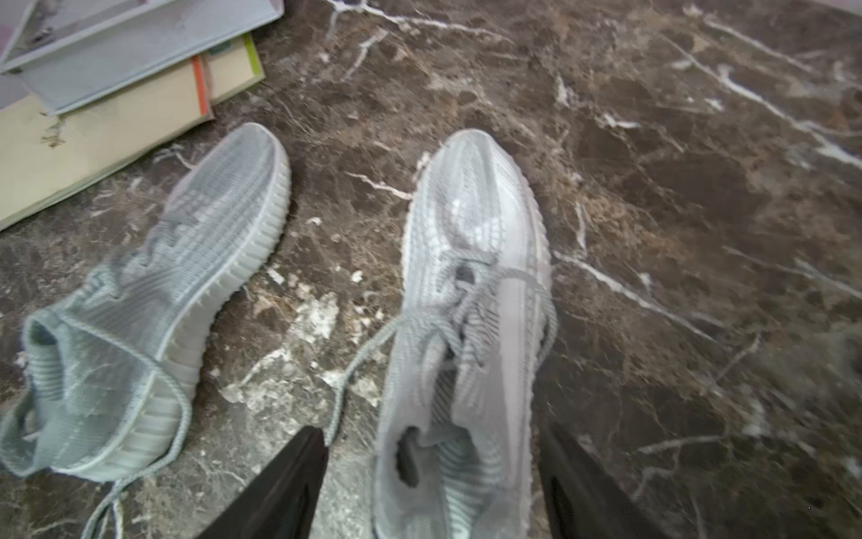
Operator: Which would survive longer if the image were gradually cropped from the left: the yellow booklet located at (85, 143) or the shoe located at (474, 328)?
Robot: The shoe
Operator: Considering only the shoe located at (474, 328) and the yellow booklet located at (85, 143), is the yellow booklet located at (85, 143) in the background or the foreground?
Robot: The background
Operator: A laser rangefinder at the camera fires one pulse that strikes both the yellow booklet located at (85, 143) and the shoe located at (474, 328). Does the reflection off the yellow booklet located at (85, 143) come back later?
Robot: Yes
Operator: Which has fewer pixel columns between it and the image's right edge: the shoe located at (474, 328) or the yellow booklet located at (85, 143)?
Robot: The shoe
